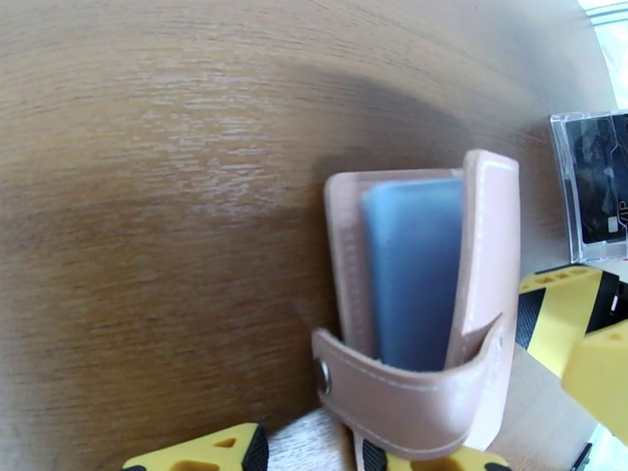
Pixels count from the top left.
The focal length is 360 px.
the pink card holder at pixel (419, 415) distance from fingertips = 3.9 centimetres
